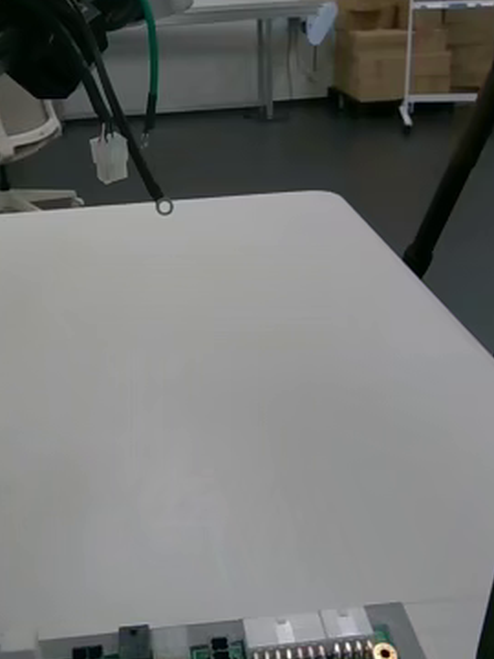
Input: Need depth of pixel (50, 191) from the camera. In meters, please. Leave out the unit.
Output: 3.45
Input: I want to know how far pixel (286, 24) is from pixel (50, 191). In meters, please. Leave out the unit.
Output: 2.34
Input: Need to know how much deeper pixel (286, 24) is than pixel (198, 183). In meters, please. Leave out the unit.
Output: 1.01
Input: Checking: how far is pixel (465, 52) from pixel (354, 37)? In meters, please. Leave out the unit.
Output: 0.75
